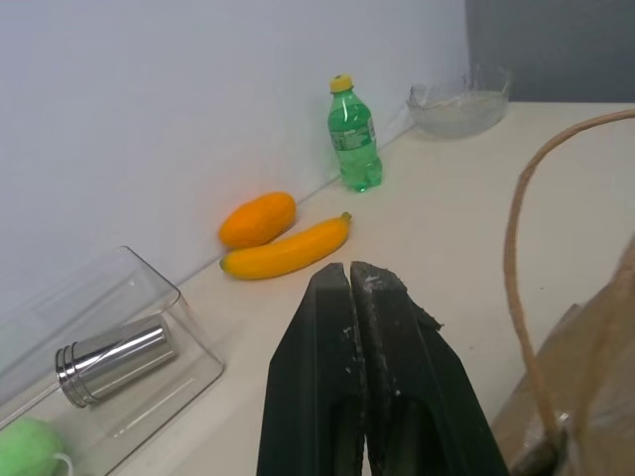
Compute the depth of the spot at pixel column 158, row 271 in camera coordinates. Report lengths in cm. 48.8cm or so.
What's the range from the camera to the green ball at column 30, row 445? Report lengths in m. The depth is 0.301m.
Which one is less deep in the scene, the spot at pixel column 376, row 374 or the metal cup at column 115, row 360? Going with the spot at pixel column 376, row 374.
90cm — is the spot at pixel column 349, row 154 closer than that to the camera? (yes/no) Yes.
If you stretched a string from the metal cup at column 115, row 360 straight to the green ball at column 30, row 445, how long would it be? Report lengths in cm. I get 8.4cm.
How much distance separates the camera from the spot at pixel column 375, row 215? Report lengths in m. The camera is 0.520m from the spot at pixel column 375, row 215.
